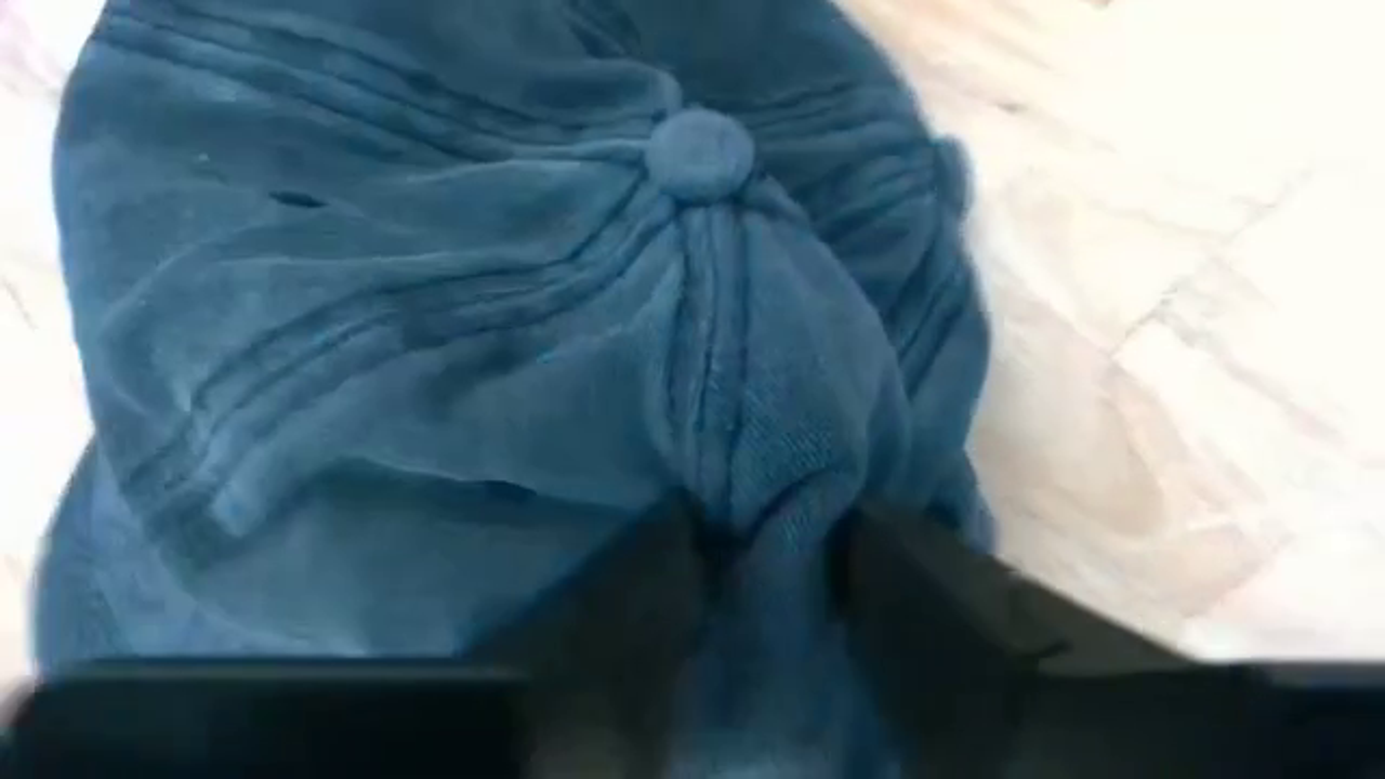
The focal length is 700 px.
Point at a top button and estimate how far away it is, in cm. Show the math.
Pixel: (700, 154)
Edges: (655, 134), (746, 179)
Size in pixels = √((746 − 655)² + (179 − 134)²) = 102 px
Actual size ≈ 1.8 cm
Distance from the camera = focal length × actual size ÷ size in pixels = 700 × 1.8 ÷ 102 = 12.4 cm
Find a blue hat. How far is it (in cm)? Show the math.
Pixel: (516, 269)
Edges: (85, 367), (977, 393)
Size in pixels = √((977 − 85)² + (393 − 367)²) = 892 px
Actual size ≈ 15.8 cm
Distance from the camera = focal length × actual size ÷ size in pixels = 700 × 15.8 ÷ 892 = 12.4 cm
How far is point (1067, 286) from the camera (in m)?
0.133
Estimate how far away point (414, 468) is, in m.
0.109
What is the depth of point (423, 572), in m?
0.107
